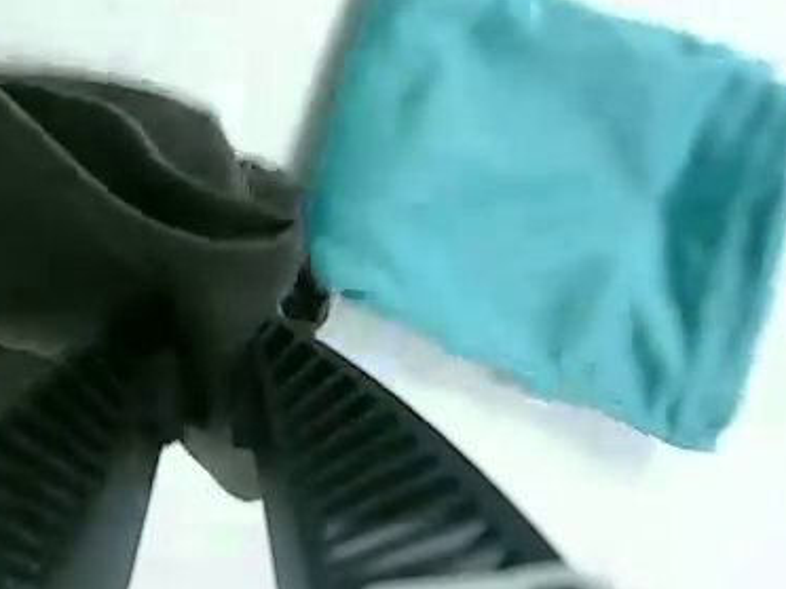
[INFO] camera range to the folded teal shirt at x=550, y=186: 32.9cm
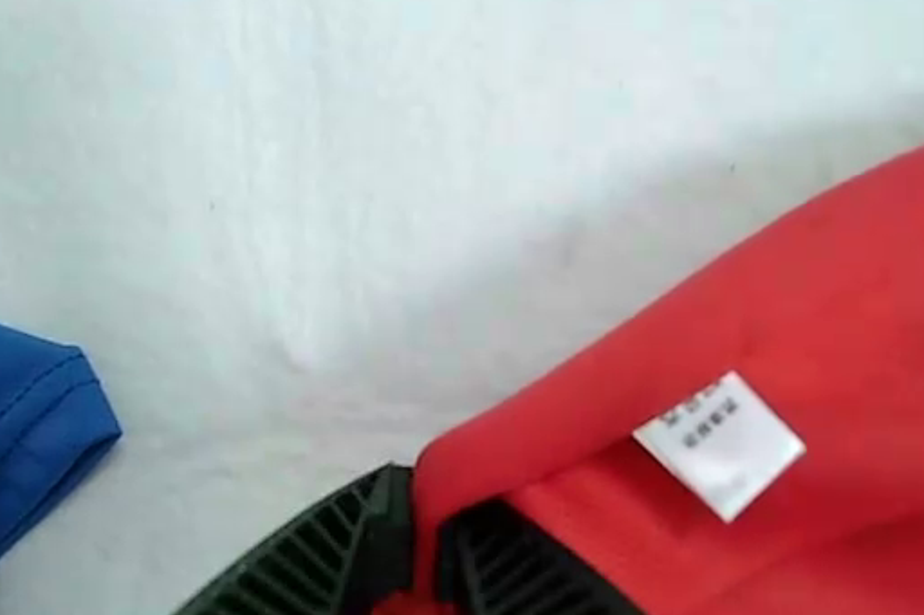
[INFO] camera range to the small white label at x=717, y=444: 12.8cm
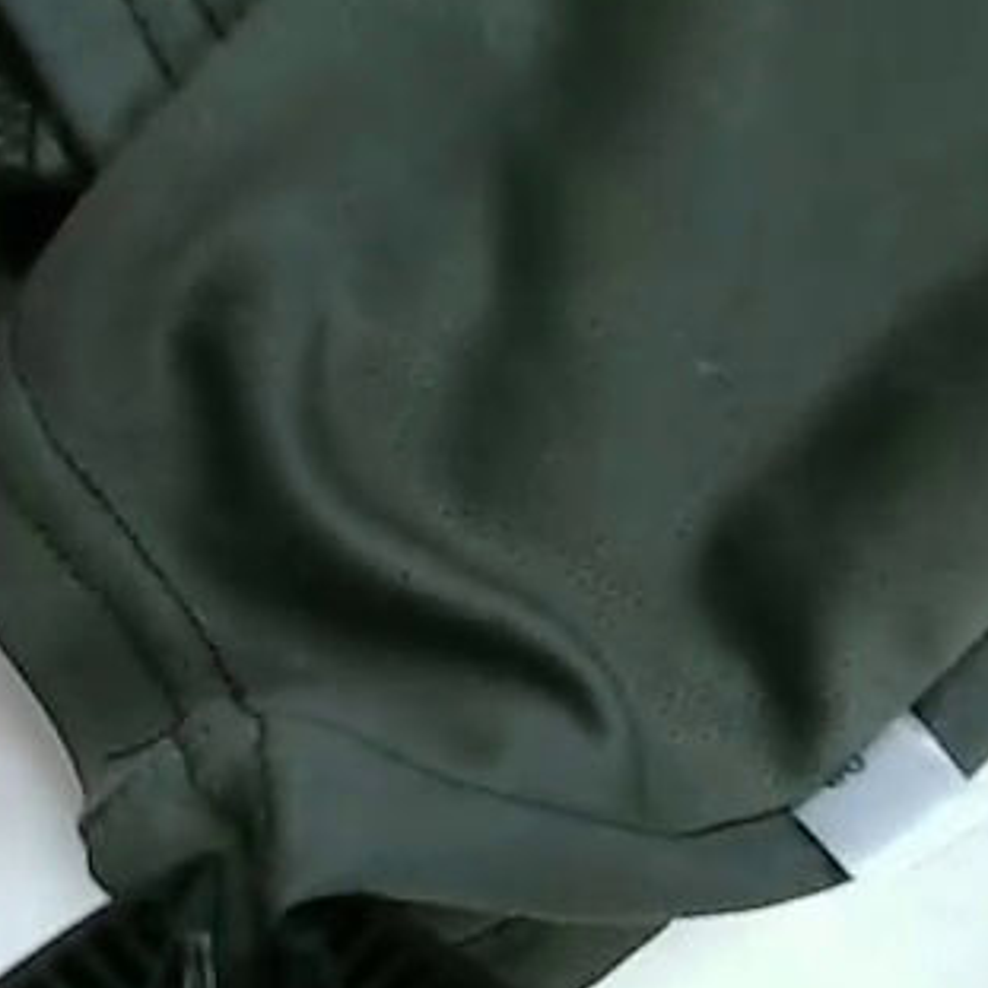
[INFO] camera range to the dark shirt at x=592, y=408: 15.4cm
